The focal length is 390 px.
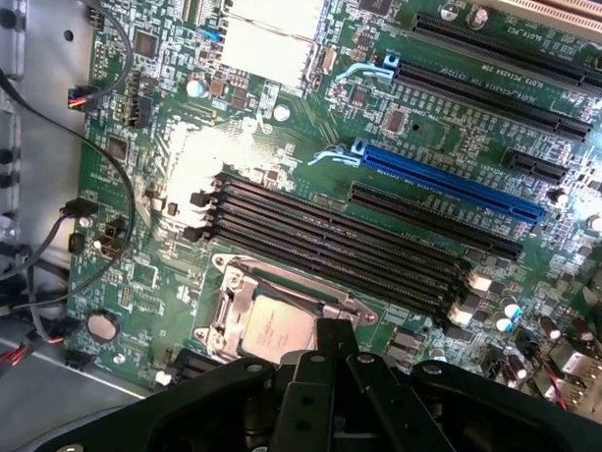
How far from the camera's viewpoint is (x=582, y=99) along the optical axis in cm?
17.2

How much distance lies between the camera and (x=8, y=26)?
220 millimetres

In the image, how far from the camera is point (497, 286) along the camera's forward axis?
206 mm

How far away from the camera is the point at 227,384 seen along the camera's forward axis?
94mm

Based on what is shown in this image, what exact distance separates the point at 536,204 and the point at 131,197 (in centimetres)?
21.4

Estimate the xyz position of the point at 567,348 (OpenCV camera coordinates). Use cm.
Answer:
(14.0, 6.4, 20.0)

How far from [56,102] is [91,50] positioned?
0.167ft

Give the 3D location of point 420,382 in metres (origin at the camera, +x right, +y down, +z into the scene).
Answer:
(0.031, 0.041, 0.100)

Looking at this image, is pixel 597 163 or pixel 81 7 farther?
pixel 81 7

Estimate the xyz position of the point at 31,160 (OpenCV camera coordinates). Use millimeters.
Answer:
(-177, -43, 253)

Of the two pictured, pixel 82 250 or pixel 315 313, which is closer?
pixel 315 313

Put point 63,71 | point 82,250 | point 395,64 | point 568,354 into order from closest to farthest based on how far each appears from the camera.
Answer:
point 395,64 < point 568,354 < point 63,71 < point 82,250

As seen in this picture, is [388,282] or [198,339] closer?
[388,282]

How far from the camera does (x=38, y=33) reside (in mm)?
222

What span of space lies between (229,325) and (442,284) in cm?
12.8

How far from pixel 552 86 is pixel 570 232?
0.07 meters

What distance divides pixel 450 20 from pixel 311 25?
0.06 metres

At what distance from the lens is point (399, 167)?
18.6cm

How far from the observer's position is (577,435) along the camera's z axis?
74 millimetres

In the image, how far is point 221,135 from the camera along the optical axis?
207mm

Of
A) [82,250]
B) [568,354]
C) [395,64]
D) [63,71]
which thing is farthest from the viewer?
[82,250]

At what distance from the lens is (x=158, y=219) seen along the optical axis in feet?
0.76

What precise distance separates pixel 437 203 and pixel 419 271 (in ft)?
0.12
